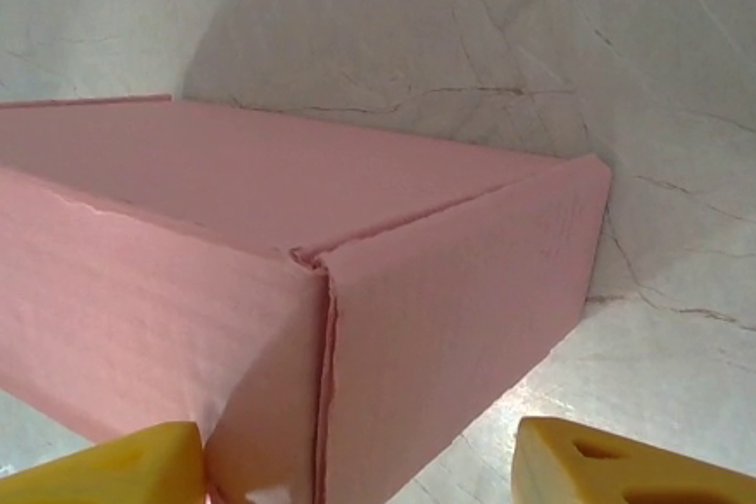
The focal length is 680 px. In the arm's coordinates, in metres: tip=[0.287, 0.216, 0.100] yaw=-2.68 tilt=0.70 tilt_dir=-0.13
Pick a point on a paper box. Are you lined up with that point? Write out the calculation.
Paper box: pixel (237, 254)
Going straight down, the gripper lands at: (358, 458)
Gap right in the picture ≈ -0.008 m
Gap up in the picture ≈ 0.030 m
Picture right, in the arm's axes = (cos(yaw), sin(yaw)) = (cos(-2.68), sin(-2.68)) = (-0.895, -0.445)
Picture up, in the arm's axes = (-sin(yaw), cos(yaw)) = (0.445, -0.895)
Move = gap right × picture right + gap up × picture up = -0.008 × (-0.895, -0.445) + 0.030 × (0.445, -0.895) = (0.021, -0.023) m
New position = tip + move = (0.287, 0.216) + (0.021, -0.023) = (0.308, 0.193) m
Length of the move = √(0.021² + (-0.023)²) = 0.031 m
Lined up (within 0.02 m)? 0.031 ≥ 0.02, so no
